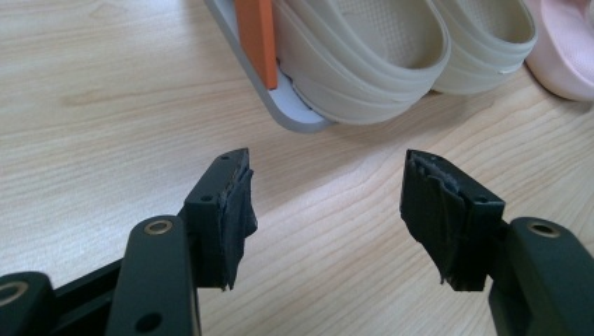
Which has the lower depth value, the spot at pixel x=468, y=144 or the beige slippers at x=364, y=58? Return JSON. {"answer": "beige slippers at x=364, y=58"}
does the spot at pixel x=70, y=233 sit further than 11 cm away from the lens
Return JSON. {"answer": true}
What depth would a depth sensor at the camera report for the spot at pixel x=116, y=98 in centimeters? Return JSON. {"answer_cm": 17}
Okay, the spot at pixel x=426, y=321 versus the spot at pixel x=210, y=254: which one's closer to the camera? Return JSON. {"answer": "spot at pixel x=210, y=254"}
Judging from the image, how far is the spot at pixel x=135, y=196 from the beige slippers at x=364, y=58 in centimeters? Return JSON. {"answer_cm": 13}
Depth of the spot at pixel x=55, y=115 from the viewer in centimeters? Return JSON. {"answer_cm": 15}
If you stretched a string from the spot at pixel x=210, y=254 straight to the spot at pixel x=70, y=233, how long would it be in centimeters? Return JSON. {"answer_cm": 10}
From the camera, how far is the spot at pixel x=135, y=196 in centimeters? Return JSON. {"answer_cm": 15}
